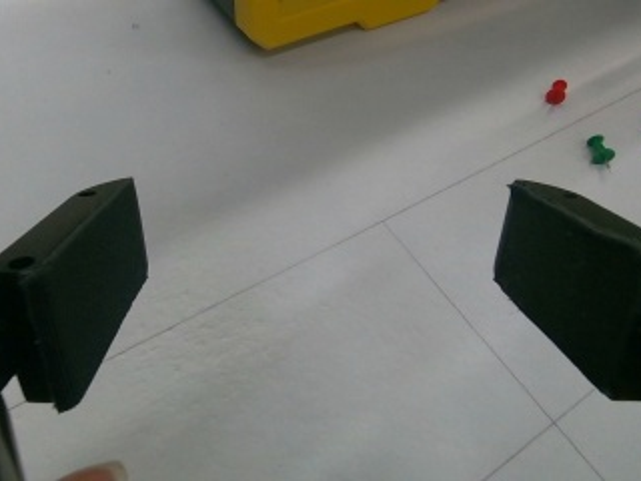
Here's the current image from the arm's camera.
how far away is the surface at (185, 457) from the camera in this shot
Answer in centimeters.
12.9 centimeters.
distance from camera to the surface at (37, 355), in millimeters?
65 millimeters.
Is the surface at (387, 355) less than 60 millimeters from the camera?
Nope.
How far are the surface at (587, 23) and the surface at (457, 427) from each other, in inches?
10.7 inches.
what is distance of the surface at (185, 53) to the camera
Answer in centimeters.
23.4 centimeters.
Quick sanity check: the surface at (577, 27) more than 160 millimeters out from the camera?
Yep.
